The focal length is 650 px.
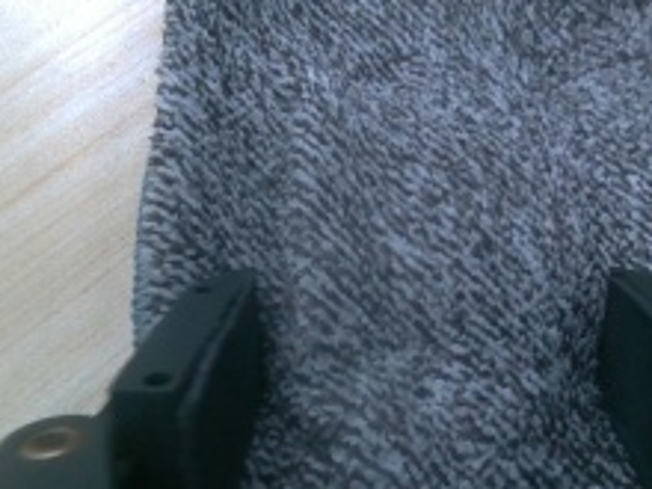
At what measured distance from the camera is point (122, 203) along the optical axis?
13.4cm

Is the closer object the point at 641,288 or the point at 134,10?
the point at 641,288

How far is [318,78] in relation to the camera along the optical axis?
107 mm

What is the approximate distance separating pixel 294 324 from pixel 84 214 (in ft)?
0.22

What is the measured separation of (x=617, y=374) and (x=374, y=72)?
6.2 centimetres

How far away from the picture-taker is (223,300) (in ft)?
0.27

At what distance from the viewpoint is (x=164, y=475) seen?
0.214 feet

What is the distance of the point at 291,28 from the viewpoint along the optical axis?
113mm

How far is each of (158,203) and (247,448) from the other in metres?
0.04

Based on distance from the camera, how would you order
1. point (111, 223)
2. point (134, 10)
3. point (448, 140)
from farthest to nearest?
point (134, 10), point (111, 223), point (448, 140)

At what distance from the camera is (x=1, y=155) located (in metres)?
0.14

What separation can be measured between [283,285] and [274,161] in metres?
0.02

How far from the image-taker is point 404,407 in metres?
0.08

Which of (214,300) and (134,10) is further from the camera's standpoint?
(134,10)

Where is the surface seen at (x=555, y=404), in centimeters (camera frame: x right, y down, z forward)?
(3.0, 2.1, 8.0)

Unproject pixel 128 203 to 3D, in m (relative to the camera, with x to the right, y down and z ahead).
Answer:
(-0.040, -0.008, 0.134)

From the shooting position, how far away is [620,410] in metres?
0.08

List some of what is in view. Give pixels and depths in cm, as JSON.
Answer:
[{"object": "cloth", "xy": [410, 203], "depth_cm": 9.3}]
